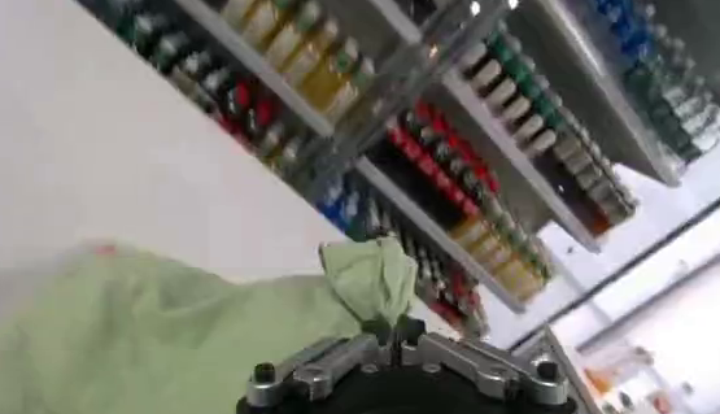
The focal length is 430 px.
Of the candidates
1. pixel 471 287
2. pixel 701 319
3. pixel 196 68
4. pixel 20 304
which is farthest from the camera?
pixel 701 319

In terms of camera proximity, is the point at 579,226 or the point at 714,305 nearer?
the point at 579,226

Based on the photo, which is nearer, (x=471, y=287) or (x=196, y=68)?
(x=196, y=68)

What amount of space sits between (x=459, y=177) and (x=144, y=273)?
3.960 feet

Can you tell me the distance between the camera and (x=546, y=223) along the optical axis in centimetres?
185.1

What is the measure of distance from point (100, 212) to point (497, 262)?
139.5cm

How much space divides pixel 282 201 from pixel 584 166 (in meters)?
1.225

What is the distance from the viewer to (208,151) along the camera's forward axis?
48.3cm

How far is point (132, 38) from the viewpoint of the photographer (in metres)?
1.139

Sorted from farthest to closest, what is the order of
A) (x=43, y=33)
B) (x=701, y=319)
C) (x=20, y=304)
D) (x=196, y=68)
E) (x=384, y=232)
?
(x=701, y=319), (x=384, y=232), (x=196, y=68), (x=43, y=33), (x=20, y=304)

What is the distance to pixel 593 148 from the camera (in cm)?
139.1

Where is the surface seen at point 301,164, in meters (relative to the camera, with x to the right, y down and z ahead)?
(-0.176, -0.129, 1.305)

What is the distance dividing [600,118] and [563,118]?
13.64 inches

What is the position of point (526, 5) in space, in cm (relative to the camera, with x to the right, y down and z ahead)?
(51.1, -61.7, 132.0)

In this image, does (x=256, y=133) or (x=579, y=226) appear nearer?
(x=256, y=133)

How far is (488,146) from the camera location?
1.635 metres

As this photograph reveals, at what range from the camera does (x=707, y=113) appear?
1395mm

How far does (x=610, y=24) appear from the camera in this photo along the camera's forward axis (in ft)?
4.160

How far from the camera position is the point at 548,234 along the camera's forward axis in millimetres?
1963

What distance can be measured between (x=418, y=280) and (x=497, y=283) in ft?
0.969

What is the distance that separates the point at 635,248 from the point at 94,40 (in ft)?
8.426

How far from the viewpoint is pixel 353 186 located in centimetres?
154.5

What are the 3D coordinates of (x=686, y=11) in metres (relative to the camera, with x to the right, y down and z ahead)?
(1.066, -0.638, 1.389)
